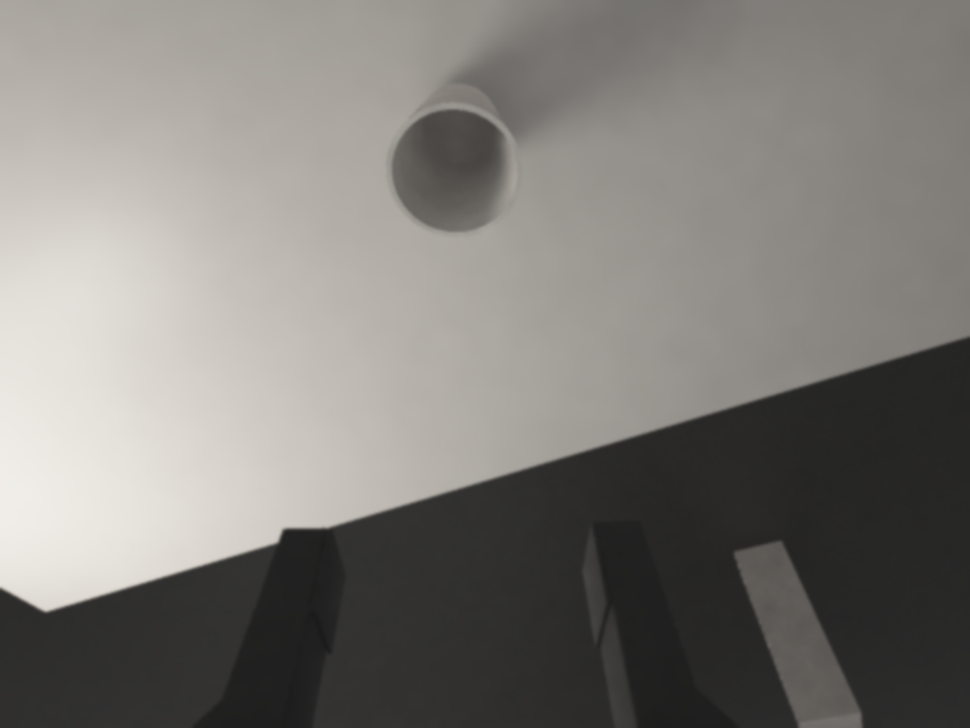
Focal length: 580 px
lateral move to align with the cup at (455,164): 0.008m left
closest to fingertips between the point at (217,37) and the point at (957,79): the point at (217,37)
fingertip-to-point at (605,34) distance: 0.320m
